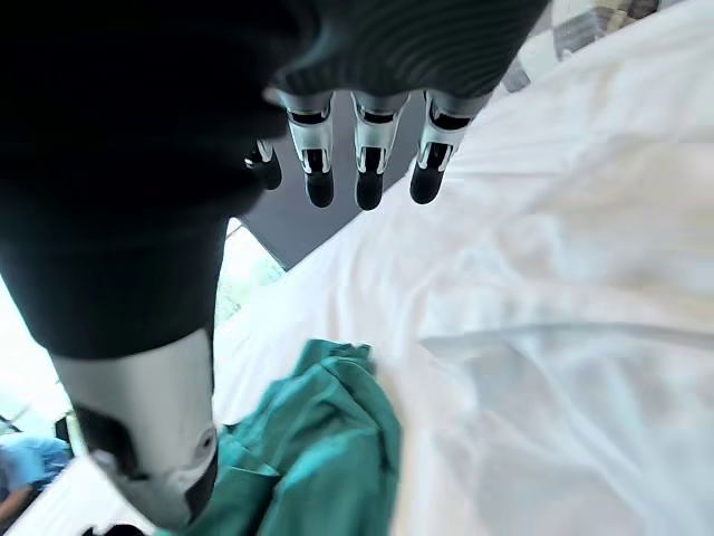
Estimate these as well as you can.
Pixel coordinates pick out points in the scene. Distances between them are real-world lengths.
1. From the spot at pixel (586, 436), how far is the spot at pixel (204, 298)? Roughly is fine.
9 inches
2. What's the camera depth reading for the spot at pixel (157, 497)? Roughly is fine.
3 inches
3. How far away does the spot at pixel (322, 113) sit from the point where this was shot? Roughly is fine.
6 inches
